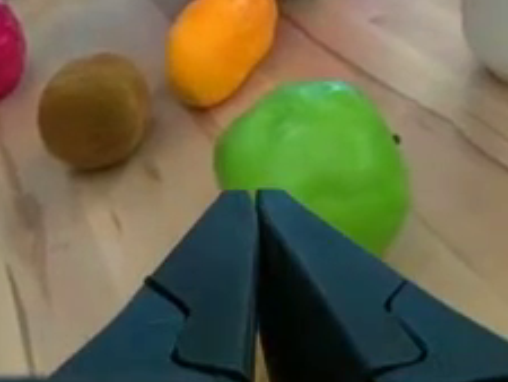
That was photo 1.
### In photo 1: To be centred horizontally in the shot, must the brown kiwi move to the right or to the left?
Right.

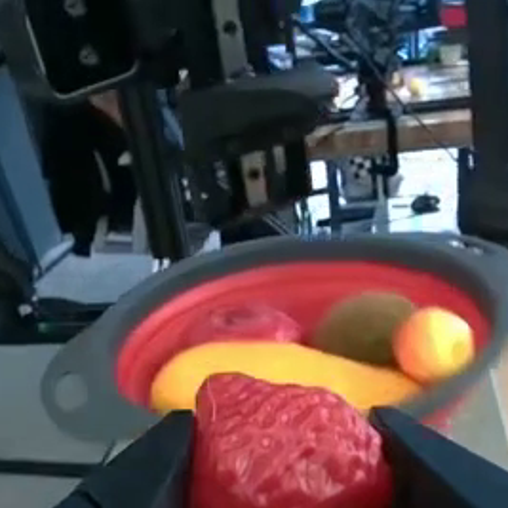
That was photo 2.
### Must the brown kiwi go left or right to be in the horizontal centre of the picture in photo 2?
Left.

